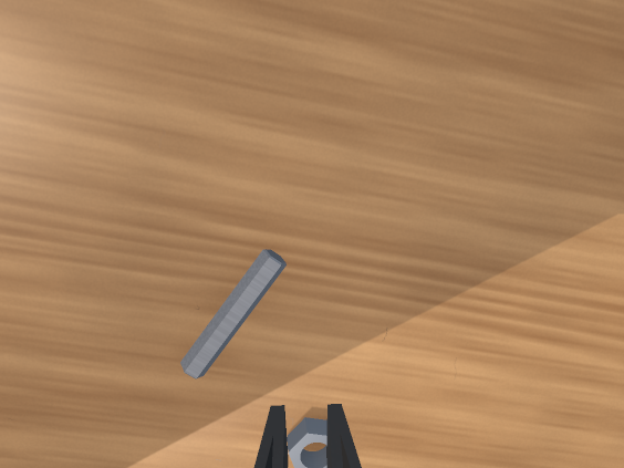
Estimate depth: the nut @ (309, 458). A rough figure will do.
17 centimetres

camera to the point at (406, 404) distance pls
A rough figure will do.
17 centimetres

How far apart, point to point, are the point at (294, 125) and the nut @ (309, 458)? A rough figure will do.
11 centimetres

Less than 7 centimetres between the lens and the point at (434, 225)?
No

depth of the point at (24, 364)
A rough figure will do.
15 centimetres

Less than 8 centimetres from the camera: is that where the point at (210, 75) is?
No

